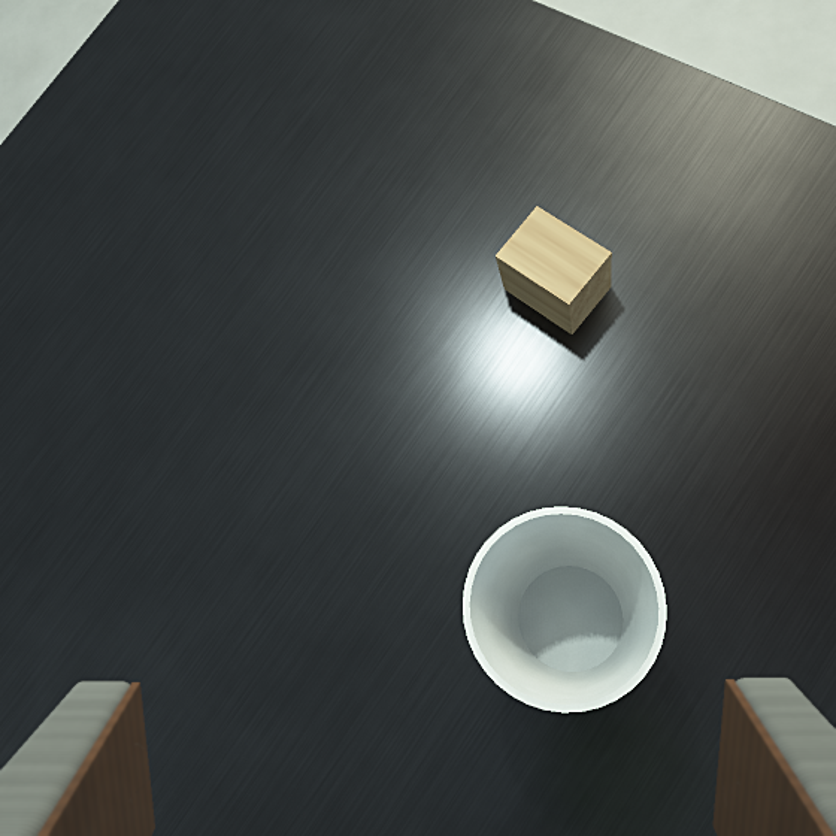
Should the TCP slide left or right to align with the cup?
=> right
How far does the TCP still need to travel forward to reach the level of the block? Give it in metres.
=> 0.348
How far is the cup from where the picture was taken? Give it in metres.
=> 0.416
Where do I need to move, side to side and up and down, to be pointing at the block? Give it in metres. Positive means right and down.
=> 0.064, -0.032
How far must the fingertips go to be at the spot at pixel [539, 712]? Give it in metres.
=> 0.330
How far in the gripper's pointing direction does the spot at pixel [408, 651] lie beyond the fingertips? Give it in metres.
=> 0.300
Operator question: is the spot at pixel [294, 263] to the gripper's left in this view? True or false?
=> True.
